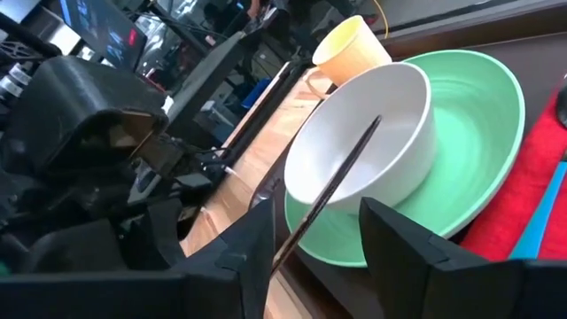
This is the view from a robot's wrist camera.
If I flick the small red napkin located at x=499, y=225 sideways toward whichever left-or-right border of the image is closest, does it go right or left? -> Right
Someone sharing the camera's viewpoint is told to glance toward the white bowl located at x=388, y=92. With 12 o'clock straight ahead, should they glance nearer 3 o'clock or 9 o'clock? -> 3 o'clock
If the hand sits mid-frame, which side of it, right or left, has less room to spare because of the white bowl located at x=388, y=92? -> Right
